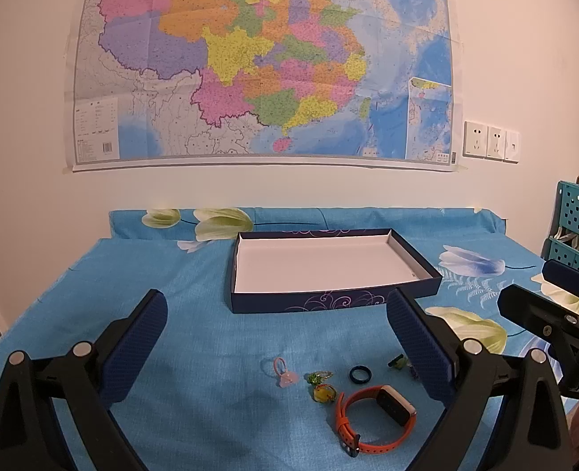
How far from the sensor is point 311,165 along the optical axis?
0.551m

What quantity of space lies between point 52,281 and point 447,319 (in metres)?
0.977

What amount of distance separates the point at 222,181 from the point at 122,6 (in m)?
0.492

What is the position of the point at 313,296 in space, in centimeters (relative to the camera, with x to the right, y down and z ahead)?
(3.0, 7.6, 33.3)

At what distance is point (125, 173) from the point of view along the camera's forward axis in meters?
0.515

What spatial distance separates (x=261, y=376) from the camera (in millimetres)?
243

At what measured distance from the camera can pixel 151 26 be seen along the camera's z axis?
394mm

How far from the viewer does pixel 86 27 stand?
35.9 cm

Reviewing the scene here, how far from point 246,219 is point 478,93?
670 millimetres

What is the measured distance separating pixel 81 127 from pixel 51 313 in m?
0.439

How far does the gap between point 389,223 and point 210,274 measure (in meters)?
0.400

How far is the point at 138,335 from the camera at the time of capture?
0.264 feet

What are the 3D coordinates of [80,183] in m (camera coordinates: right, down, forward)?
(-0.502, -0.114, 0.509)

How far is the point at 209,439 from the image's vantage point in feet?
0.560

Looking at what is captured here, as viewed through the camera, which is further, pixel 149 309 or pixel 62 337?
pixel 62 337

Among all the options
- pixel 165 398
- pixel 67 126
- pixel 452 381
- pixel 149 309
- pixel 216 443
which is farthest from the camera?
pixel 67 126

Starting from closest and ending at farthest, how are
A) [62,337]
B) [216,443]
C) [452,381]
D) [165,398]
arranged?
[452,381] < [216,443] < [165,398] < [62,337]

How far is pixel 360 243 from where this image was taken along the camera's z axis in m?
0.517

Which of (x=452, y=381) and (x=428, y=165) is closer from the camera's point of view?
(x=452, y=381)

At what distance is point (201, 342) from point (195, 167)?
37.4 centimetres

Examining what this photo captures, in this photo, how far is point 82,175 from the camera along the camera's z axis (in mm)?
503

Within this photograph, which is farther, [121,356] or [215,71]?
[215,71]

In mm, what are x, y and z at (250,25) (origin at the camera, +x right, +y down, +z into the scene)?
(-73, -414, 420)
